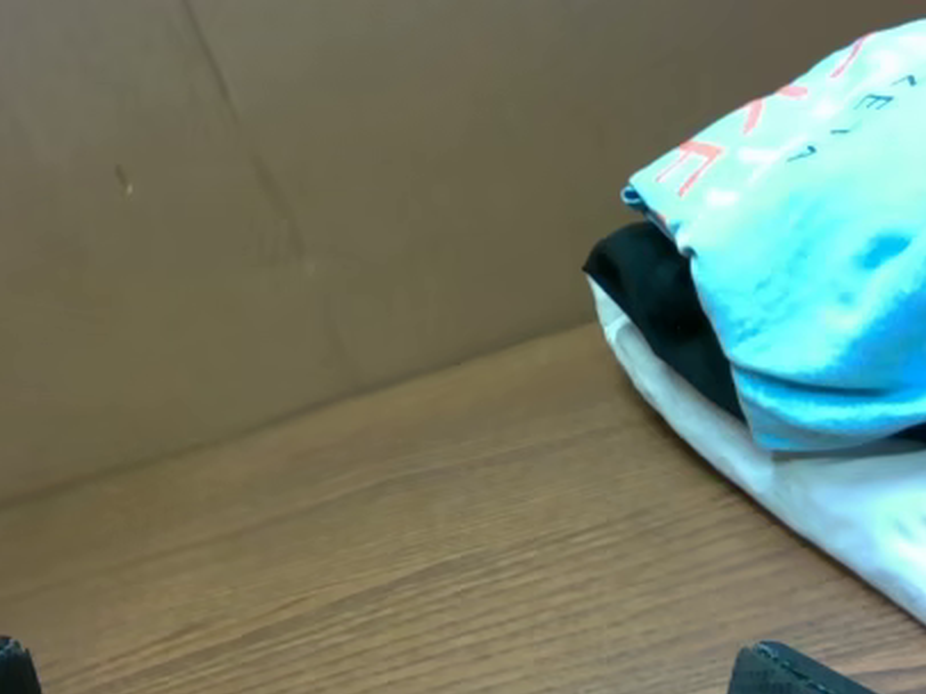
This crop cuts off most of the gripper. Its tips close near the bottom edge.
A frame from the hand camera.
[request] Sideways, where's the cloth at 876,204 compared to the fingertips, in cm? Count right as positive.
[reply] 17.6
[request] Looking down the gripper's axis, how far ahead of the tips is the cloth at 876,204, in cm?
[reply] 19.8
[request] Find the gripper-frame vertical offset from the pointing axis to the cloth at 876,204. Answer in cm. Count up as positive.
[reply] 2.8
